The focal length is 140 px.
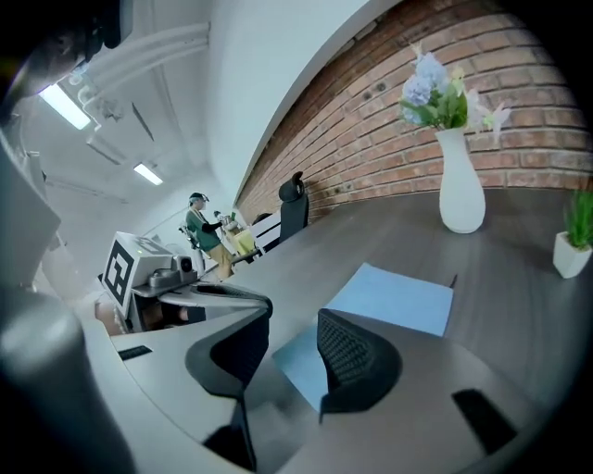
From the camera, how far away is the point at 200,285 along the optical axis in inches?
5.80

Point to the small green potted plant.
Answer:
[576, 243]

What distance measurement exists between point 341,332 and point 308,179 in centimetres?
104.4

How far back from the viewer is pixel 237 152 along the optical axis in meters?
1.377

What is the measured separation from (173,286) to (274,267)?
37.6cm

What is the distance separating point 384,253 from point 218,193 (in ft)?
14.301

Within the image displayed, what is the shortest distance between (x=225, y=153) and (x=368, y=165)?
198.8 centimetres

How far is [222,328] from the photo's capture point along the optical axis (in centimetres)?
6.1

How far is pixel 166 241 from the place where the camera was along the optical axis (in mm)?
3087

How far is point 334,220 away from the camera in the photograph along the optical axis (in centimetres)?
62.2

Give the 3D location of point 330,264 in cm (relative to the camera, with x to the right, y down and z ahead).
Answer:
(9.6, 5.9, 34.6)

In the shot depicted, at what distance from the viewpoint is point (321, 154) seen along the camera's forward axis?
2.478 feet

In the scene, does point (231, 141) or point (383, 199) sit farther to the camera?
point (231, 141)

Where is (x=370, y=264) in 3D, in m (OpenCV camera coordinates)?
(0.164, 0.049, 0.272)

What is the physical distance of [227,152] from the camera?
1646mm

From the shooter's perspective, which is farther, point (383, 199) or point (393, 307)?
point (383, 199)

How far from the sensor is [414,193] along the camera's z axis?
450 mm

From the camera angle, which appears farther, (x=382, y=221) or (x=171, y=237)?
(x=171, y=237)
